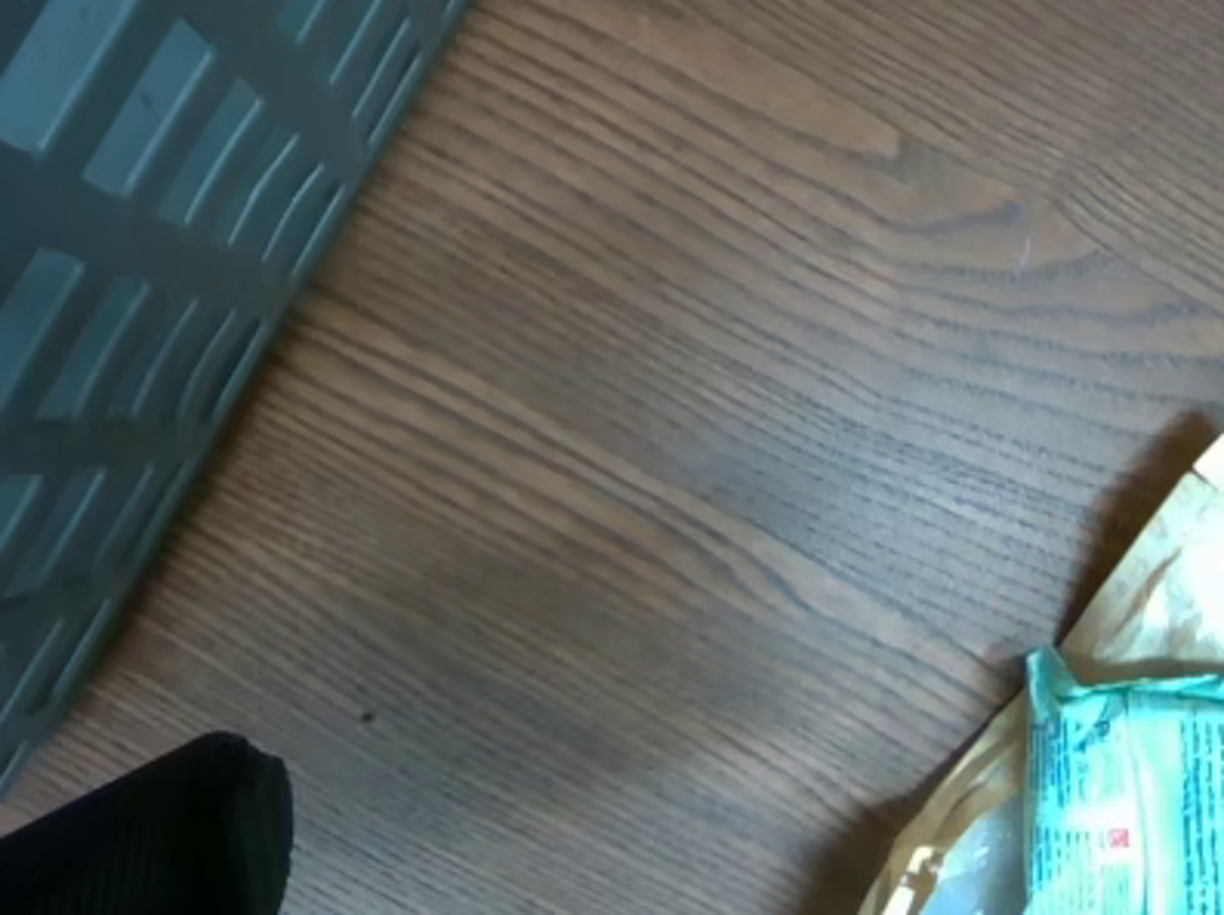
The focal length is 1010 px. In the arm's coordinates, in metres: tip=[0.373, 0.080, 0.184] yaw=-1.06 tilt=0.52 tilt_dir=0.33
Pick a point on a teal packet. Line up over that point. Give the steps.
Teal packet: at (1145, 747)
Where the gripper would land: (685, 592)
Gap right in the image: about 0.115 m
Gap up in the image: about -0.035 m
Image right, in the arm's axes = (cos(yaw), sin(yaw)) = (cos(-1.06), sin(-1.06)) = (0.489, -0.872)
Image up, in the arm's axes = (-sin(yaw), cos(yaw)) = (0.872, 0.489)
Move = gap right * image right + gap up * image up = 0.115 * (0.489, -0.872) + (-0.035) * (0.872, 0.489) = (0.026, -0.117) m
Goal = tip + move = (0.373, 0.080) + (0.026, -0.117) = (0.399, -0.037) m
Length of the move = sqrt(0.026^2 + (-0.117)^2) = 0.120 m
Lined up before the move (within 0.02 m)? 0.120 >= 0.02, so no
